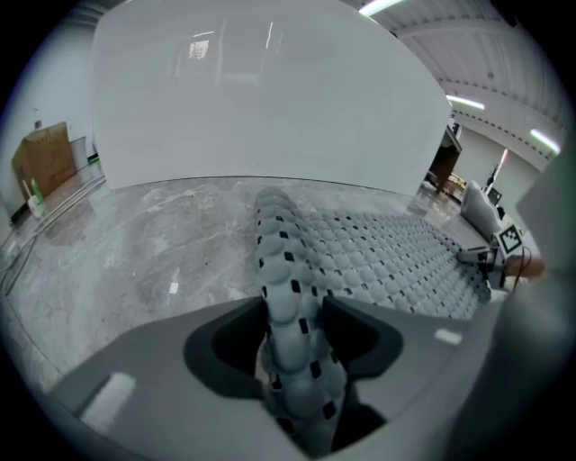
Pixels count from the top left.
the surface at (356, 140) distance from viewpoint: 13.3 in
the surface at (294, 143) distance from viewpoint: 12.4 in
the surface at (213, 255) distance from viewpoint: 5.9 in
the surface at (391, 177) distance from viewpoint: 18.2 in
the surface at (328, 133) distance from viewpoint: 12.3 in
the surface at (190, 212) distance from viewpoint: 7.8 in
